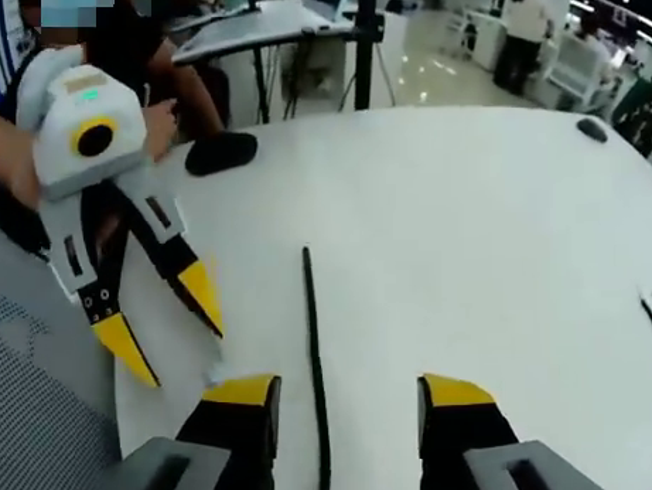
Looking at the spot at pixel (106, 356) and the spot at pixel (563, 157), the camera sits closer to the spot at pixel (106, 356).
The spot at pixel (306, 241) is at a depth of 11 inches.
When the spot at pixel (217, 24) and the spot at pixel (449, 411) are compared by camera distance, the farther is the spot at pixel (217, 24).
